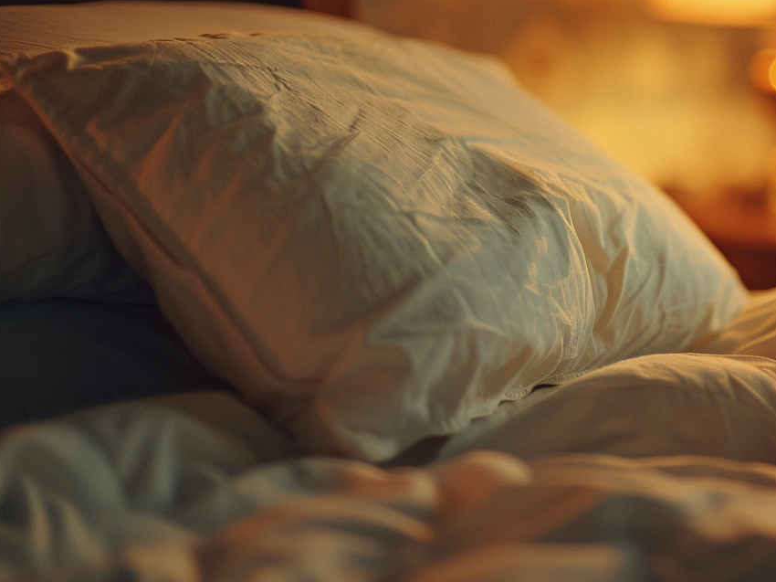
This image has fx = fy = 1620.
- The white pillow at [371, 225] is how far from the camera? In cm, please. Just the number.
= 126.6
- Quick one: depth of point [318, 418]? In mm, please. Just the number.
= 1235
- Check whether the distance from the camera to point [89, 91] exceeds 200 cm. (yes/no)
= No.
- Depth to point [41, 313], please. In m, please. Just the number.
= 1.340
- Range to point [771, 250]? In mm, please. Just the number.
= 2000
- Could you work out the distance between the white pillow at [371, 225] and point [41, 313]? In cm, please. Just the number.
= 30.0
